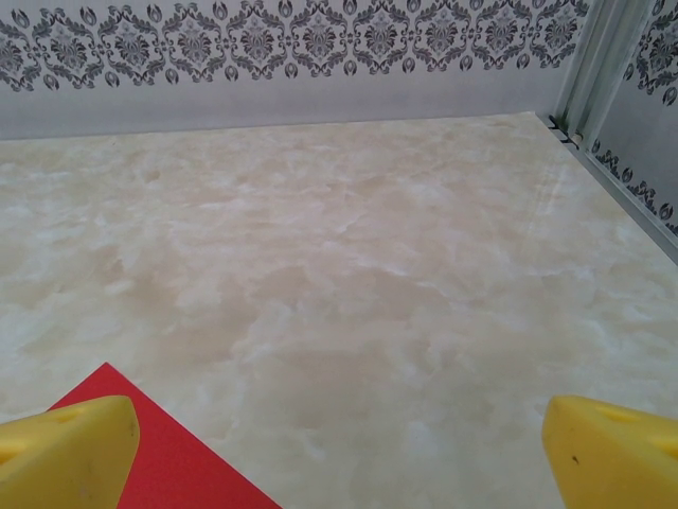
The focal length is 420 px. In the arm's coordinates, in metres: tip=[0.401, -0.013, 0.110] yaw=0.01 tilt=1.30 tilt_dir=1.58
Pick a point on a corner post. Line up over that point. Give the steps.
Corner post: at (599, 64)
Going straight down, the gripper lands: below the image
Error right in the image ~ 0.249 m
Error up in the image ~ 0.371 m
Image right, in the arm's axes = (cos(yaw), sin(yaw)) = (cos(0.01), sin(0.01)) = (1.000, 0.010)
Image up, in the arm's axes = (-sin(yaw), cos(yaw)) = (-0.010, 1.000)
Move = error right * image right + error up * image up = 0.249 * (1.000, 0.010) + 0.371 * (-0.010, 1.000) = (0.245, 0.373) m
New position = tip + move = (0.401, -0.013) + (0.245, 0.373) = (0.646, 0.360) m
Distance to move = sqrt(0.245**2 + 0.373**2) = 0.446 m
Lined up before the move (within 0.02 m)? 0.446 >= 0.02, so no
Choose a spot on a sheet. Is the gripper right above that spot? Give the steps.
Sheet: at (186, 471)
Going straight down, the gripper lands: below the image
Error right in the image ~ -0.065 m
Error up in the image ~ 0.026 m
Image right, in the arm's axes = (cos(yaw), sin(yaw)) = (cos(0.01), sin(0.01)) = (1.000, 0.010)
Image up, in the arm's axes = (-sin(yaw), cos(yaw)) = (-0.010, 1.000)
Move = error right * image right + error up * image up = -0.065 * (1.000, 0.010) + 0.026 * (-0.010, 1.000) = (-0.065, 0.025) m
New position = tip + move = (0.401, -0.013) + (-0.065, 0.025) = (0.336, 0.012) m
Distance to move = sqrt((-0.065)**2 + 0.025**2) = 0.070 m
Lined up (within 0.02 m)? 0.070 >= 0.02, so no
